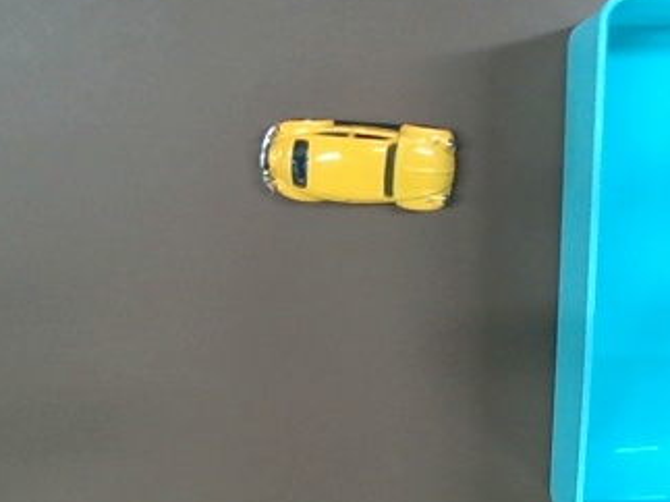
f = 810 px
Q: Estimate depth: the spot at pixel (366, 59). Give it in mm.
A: 463
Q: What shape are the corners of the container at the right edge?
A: Rounded
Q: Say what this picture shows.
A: A yellow toy car sits on a plain grey-brown surface beside a bright blue container.
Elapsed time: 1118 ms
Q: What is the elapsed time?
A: 1118 ms
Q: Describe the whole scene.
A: A shiny yellow toy car, seen from above, lies on a plain grey-brown surface. Part of a bright blue container with raised sides is visible along the right edge. The rest of the surface is empty.
